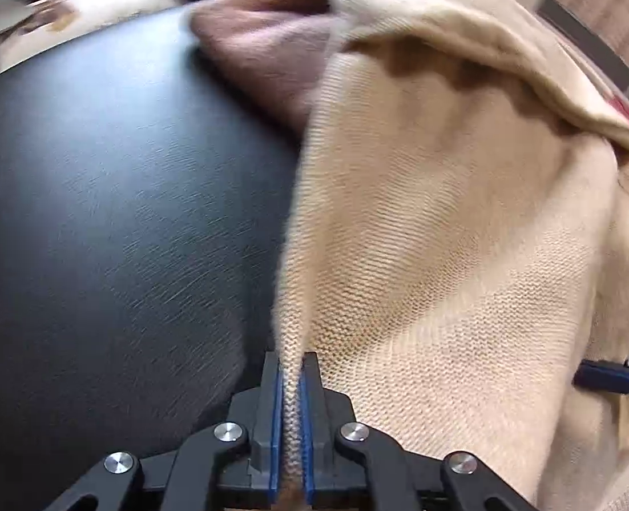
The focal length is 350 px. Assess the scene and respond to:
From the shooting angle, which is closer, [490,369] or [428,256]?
[490,369]

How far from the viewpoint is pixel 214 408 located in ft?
0.366

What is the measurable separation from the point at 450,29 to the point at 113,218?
0.198 metres

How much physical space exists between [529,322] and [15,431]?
0.204 metres

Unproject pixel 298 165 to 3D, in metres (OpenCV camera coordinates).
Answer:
(-0.008, -0.048, 0.184)

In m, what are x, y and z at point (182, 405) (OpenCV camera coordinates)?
(-0.045, 0.052, 0.108)

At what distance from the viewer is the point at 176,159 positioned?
16.4 centimetres

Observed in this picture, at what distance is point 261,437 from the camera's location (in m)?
0.073

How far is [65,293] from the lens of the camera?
0.370 feet

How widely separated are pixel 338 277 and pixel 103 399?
95 millimetres

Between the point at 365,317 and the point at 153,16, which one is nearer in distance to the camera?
the point at 365,317

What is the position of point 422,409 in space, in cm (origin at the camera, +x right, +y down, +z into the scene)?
(3.6, 5.0, 10.4)

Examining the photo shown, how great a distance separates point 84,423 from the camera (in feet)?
0.302

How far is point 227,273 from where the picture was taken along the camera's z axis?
140 millimetres

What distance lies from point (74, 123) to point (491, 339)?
235 mm

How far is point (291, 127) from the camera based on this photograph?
0.193 metres

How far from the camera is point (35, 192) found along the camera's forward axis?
0.129 meters

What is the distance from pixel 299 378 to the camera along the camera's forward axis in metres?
0.102

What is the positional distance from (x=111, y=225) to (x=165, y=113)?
8.4 cm

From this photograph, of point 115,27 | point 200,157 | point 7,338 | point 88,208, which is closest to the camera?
point 7,338

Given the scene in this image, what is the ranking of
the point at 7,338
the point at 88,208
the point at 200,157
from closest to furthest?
the point at 7,338, the point at 88,208, the point at 200,157

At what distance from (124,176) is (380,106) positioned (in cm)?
12.5
